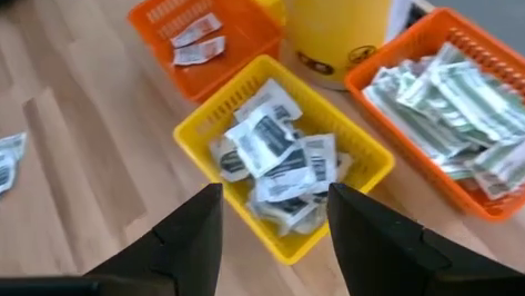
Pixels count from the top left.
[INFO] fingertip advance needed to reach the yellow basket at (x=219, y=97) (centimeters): 22.3
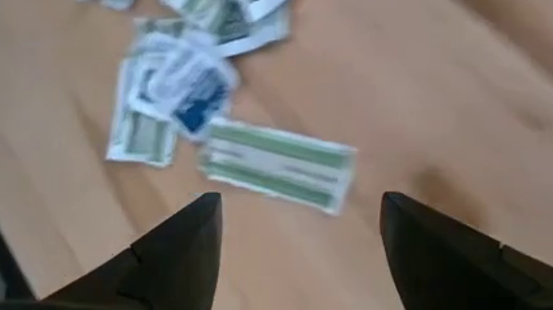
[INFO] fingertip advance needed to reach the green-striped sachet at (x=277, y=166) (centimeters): 10.6
